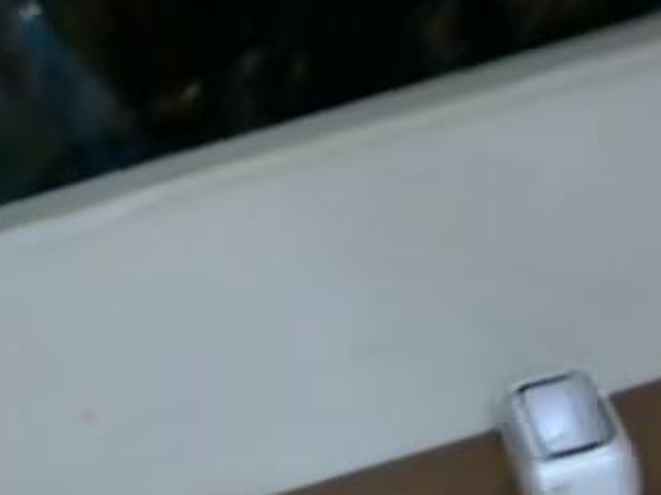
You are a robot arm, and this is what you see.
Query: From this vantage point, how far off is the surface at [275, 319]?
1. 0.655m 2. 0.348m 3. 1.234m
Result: 1. 0.655m
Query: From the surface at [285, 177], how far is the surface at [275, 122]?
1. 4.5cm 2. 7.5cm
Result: 2. 7.5cm
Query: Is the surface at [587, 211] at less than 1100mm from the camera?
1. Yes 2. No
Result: 1. Yes
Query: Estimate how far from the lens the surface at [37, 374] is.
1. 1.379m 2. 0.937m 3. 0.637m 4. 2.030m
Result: 3. 0.637m
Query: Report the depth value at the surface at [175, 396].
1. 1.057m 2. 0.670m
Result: 2. 0.670m
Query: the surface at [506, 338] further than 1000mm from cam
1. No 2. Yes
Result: 1. No
